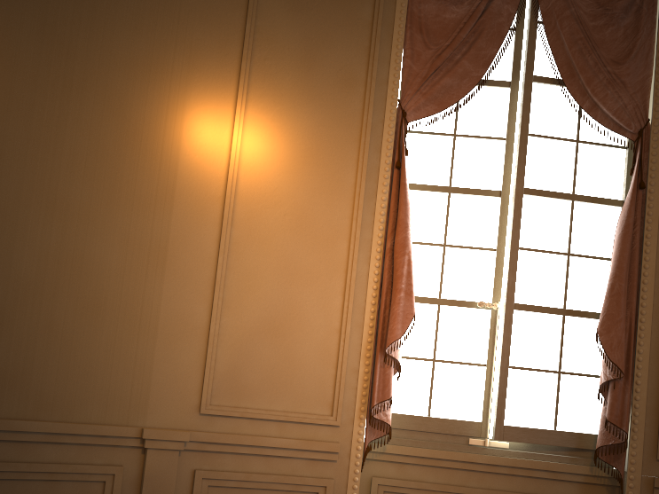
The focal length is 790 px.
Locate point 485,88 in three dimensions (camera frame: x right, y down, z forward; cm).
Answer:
(87, -88, 444)

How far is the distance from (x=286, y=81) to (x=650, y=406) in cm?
244

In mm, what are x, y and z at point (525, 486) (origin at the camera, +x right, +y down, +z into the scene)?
(1032, 1259, 4027)

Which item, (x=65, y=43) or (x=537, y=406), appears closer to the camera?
(x=65, y=43)

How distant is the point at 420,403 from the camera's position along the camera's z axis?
4158mm

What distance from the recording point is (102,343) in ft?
11.8

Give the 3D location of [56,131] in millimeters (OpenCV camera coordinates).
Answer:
(-1213, -508, 3591)

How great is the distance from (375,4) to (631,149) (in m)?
1.53

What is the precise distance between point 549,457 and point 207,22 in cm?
281

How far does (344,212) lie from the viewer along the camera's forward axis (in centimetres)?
406

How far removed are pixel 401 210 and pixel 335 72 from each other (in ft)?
2.66

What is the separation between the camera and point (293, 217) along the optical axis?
4001 mm

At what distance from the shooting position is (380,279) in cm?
403

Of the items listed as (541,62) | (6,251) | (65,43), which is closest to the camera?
(6,251)

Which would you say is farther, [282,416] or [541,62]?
[541,62]

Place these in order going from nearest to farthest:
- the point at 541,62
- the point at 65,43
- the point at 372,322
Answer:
the point at 65,43, the point at 372,322, the point at 541,62

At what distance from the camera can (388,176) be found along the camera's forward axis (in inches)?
162

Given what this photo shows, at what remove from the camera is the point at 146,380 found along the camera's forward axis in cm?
366

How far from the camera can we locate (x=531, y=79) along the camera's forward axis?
14.1 feet

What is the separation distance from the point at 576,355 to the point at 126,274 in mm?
2325

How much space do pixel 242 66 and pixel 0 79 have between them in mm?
1125

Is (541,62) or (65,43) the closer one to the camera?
(65,43)

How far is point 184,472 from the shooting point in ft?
12.1
